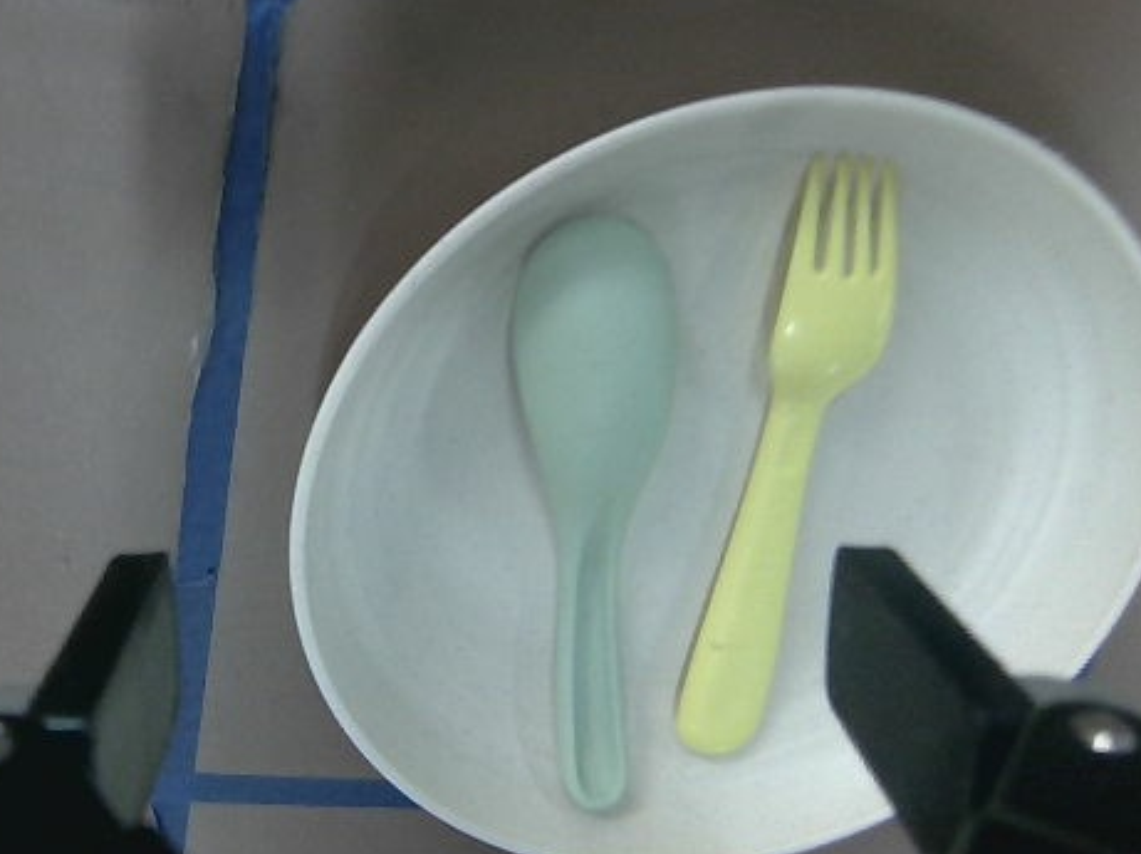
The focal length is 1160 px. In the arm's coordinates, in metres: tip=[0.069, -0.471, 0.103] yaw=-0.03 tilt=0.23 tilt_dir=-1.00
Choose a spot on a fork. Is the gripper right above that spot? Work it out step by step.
Fork: pixel (835, 308)
Spot straight below the gripper: (428, 335)
Error right in the image ≈ 0.086 m
Error up in the image ≈ 0.002 m
Image right, in the arm's axes = (cos(yaw), sin(yaw)) = (cos(-0.03), sin(-0.03)) = (1.000, -0.030)
Image up, in the arm's axes = (-sin(yaw), cos(yaw)) = (0.030, 1.000)
Move = error right · image right + error up · image up = 0.086 · (1.000, -0.030) + 0.002 · (0.030, 1.000) = (0.086, -0.001) m
Target = tip + move = (0.069, -0.471) + (0.086, -0.001) = (0.155, -0.472) m
Length of the move = √(0.086² + (-0.001)²) = 0.086 m
Lined up (within 0.02 m)? 0.086 ≥ 0.02, so no
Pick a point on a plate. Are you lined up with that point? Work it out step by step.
Plate: pixel (1006, 446)
Spot straight below the gripper: (428, 335)
Error right in the image ≈ 0.140 m
Error up in the image ≈ -0.044 m
Image right, in the arm's axes = (cos(yaw), sin(yaw)) = (cos(-0.03), sin(-0.03)) = (1.000, -0.030)
Image up, in the arm's axes = (-sin(yaw), cos(yaw)) = (0.030, 1.000)
Move = error right · image right + error up · image up = 0.140 · (1.000, -0.030) + (-0.044) · (0.030, 1.000) = (0.139, -0.048) m
Target = tip + move = (0.069, -0.471) + (0.139, -0.048) = (0.208, -0.519) m
Length of the move = √(0.139² + (-0.048)²) = 0.147 m
Lined up (within 0.02 m)? 0.147 ≥ 0.02, so no
